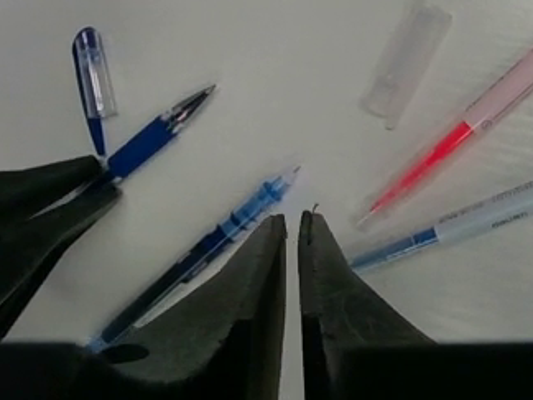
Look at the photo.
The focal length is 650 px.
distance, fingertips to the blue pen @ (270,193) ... 92 millimeters
